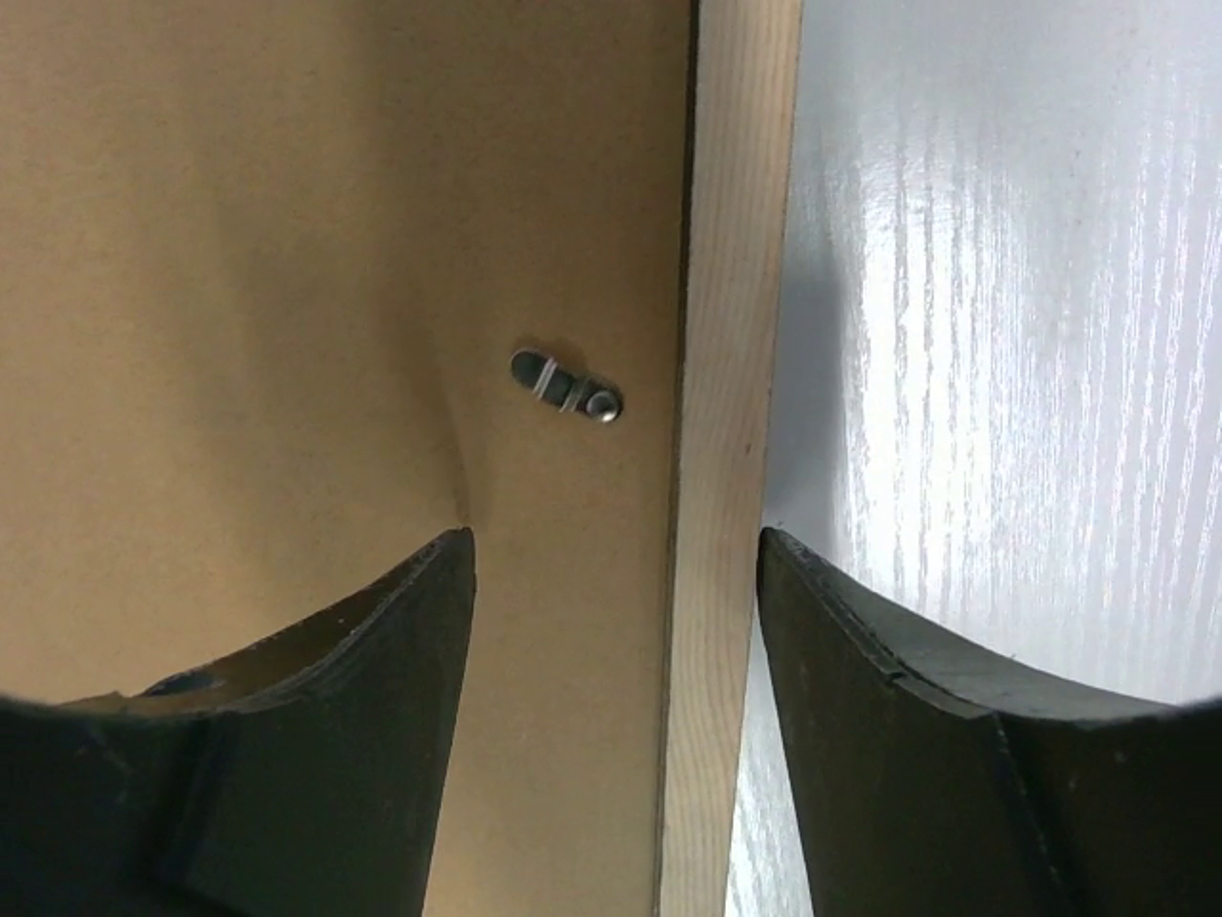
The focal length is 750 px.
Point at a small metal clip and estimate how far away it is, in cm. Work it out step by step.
Position in the image: (592, 396)
Opposite edges: (510, 363), (621, 413)
Apparent size = √((621 − 510)² + (413 − 363)²) = 122 px
Physical size ≈ 2.5 cm
Depth = focal length × physical size ÷ apparent size = 750 × 2.5 ÷ 122 = 15.4 cm
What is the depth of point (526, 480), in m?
0.16
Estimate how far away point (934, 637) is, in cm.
9.2
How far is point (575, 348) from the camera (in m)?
0.15
